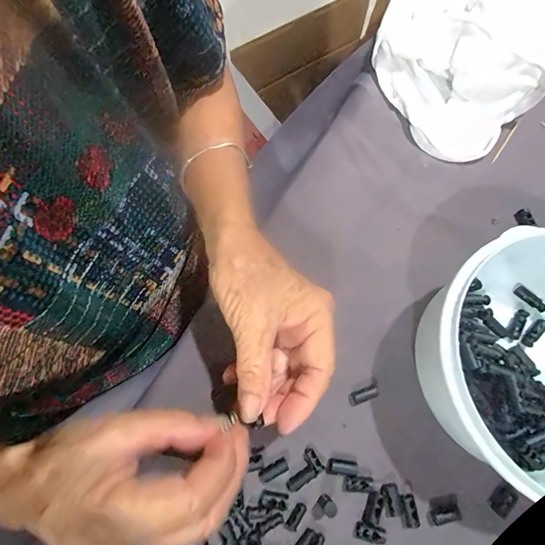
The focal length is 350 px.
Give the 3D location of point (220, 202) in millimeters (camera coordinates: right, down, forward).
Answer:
(-35, -47, 233)

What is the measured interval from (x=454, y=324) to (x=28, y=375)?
0.890 ft

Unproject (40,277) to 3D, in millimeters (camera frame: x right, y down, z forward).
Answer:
(-130, 3, 193)

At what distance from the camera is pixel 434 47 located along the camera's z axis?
0.330m

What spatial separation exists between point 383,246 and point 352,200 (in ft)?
0.164

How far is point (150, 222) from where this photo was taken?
0.253m

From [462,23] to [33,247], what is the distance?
40.0cm

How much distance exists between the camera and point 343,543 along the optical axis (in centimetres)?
23.1

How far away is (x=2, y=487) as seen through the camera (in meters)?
0.168

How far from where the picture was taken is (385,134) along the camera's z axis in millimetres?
331

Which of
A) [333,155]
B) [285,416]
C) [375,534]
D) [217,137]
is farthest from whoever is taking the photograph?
[333,155]

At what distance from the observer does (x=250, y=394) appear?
0.201m

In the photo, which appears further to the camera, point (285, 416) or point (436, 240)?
point (436, 240)

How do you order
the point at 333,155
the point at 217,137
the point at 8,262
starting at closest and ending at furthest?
the point at 8,262, the point at 217,137, the point at 333,155

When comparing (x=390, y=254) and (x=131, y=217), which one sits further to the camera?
(x=390, y=254)

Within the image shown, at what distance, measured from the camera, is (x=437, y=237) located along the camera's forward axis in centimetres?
29.8

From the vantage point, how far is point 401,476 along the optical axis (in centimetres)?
24.3

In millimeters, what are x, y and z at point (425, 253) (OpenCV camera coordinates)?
(130, -16, 294)

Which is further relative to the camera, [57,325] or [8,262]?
[57,325]

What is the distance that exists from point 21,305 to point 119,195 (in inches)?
3.36

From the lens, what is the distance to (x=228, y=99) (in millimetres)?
290

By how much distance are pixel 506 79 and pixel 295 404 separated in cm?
33.8

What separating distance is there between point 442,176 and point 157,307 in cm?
28.7
